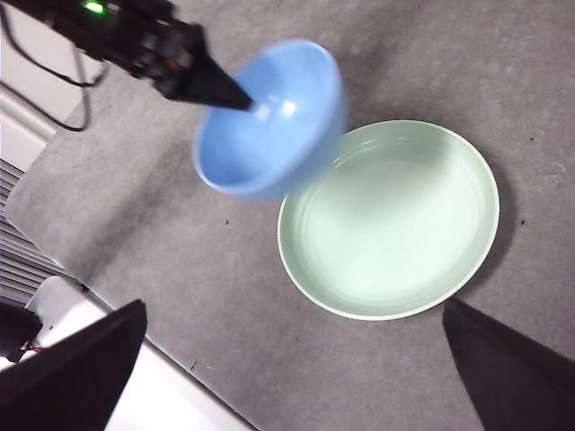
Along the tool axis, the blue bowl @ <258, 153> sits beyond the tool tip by 0.293 m.
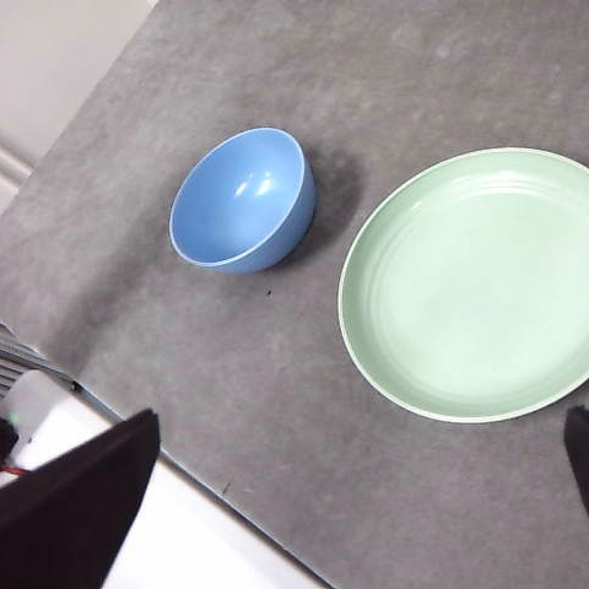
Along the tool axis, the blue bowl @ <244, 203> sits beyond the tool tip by 0.408 m.
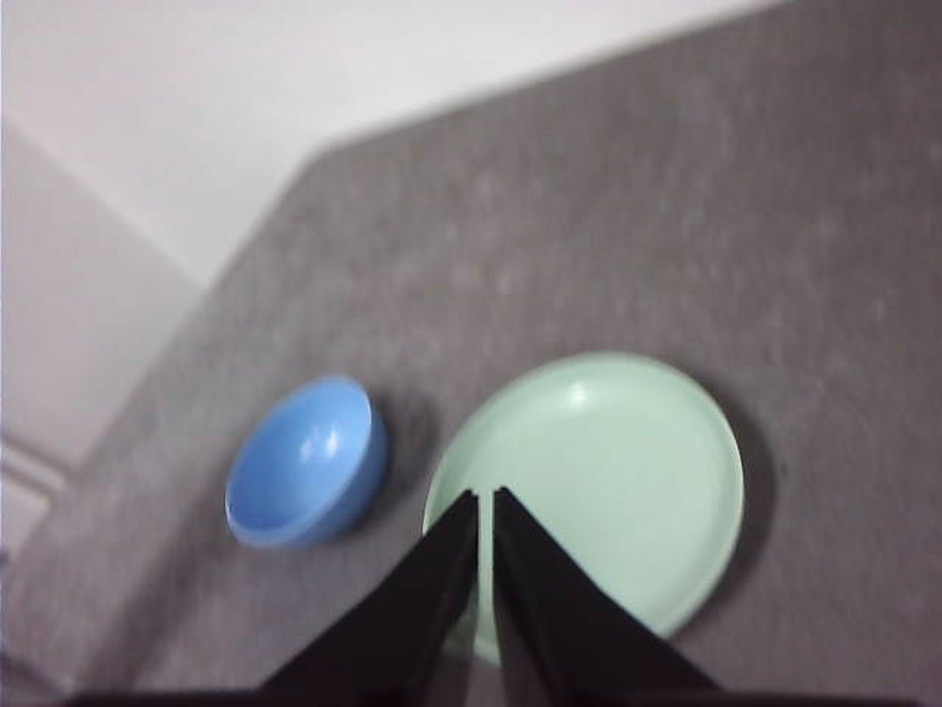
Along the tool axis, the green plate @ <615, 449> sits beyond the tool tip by 0.265 m.
